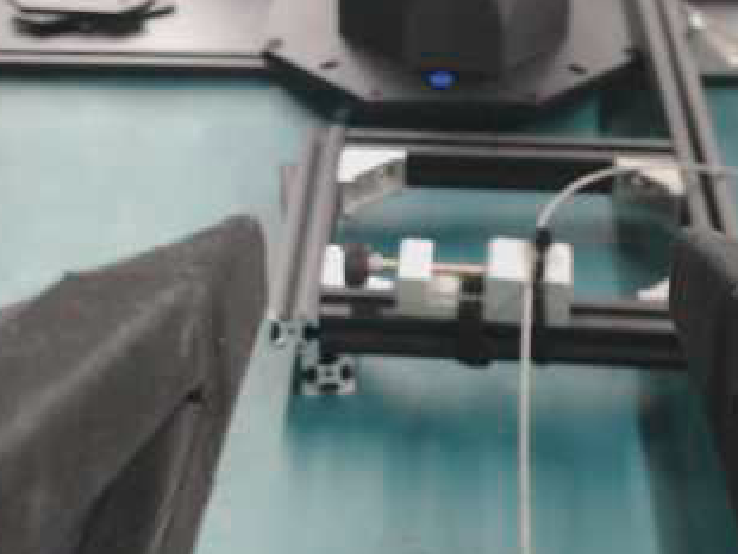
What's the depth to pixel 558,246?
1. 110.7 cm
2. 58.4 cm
2. 58.4 cm
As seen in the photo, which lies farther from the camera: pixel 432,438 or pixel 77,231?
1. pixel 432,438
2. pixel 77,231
2. pixel 77,231
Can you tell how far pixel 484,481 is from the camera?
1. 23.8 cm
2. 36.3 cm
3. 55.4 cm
3. 55.4 cm
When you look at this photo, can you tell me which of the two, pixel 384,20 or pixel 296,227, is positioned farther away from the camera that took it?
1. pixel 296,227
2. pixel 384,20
2. pixel 384,20
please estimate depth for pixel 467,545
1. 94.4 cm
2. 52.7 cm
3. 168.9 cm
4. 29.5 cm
2. 52.7 cm
